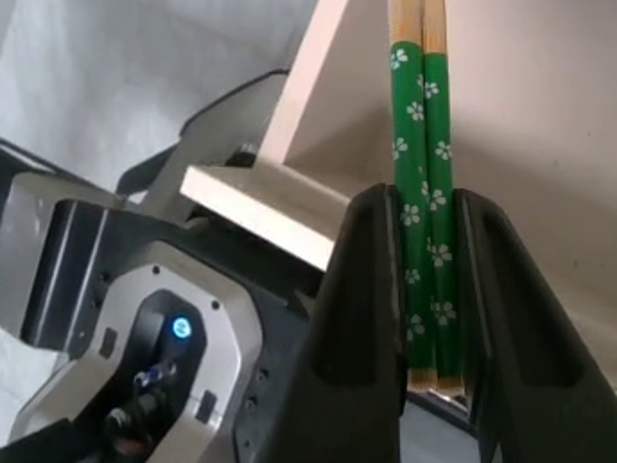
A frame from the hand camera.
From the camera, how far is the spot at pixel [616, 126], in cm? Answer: 40.7
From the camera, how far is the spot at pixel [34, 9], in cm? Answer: 116.9
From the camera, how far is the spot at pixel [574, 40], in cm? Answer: 41.4
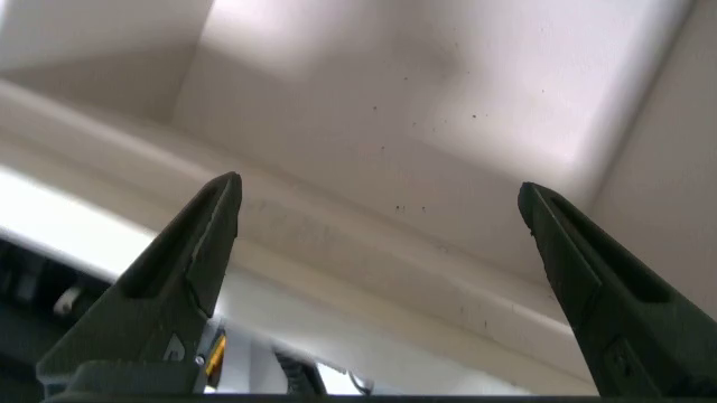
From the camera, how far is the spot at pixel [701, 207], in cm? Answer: 18.7
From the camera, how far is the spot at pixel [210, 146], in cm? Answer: 27.3
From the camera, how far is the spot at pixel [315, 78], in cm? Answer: 27.3
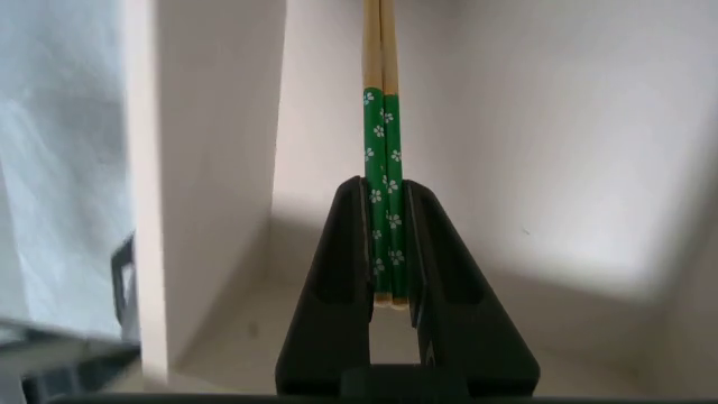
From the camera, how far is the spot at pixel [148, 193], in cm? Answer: 18.9
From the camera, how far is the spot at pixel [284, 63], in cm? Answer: 28.5
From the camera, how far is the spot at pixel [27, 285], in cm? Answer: 111.6
